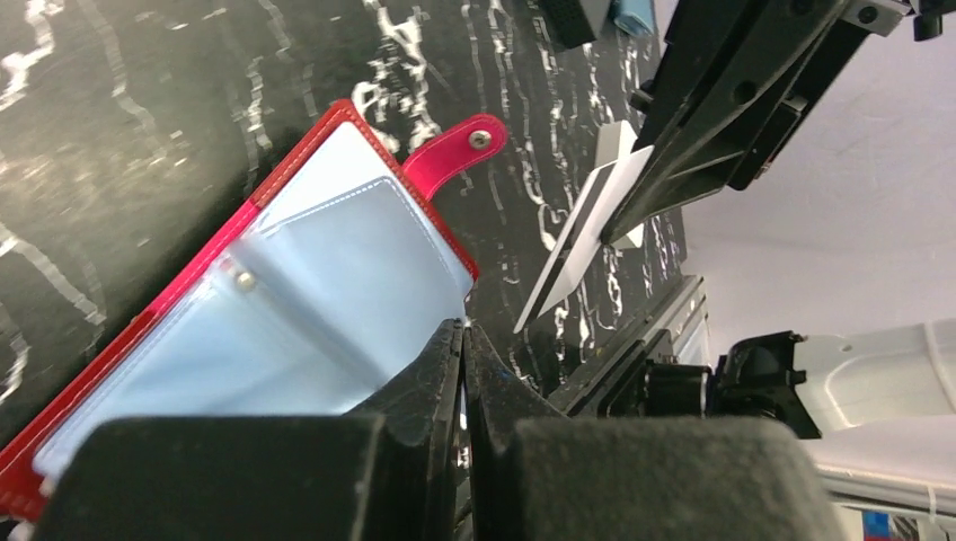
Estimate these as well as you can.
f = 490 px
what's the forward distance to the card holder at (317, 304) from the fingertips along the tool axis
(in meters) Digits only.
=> 0.020
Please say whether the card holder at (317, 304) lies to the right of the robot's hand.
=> no
